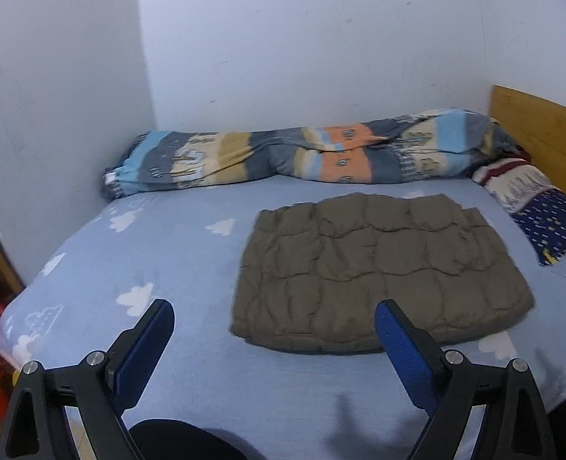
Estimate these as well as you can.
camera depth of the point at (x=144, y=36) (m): 0.980
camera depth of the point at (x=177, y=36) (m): 0.997
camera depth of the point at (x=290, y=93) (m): 1.168
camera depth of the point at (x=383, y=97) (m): 1.130
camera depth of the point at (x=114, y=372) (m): 0.061
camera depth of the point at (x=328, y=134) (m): 0.964
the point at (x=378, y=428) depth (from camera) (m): 0.251
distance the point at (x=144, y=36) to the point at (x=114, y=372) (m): 1.577
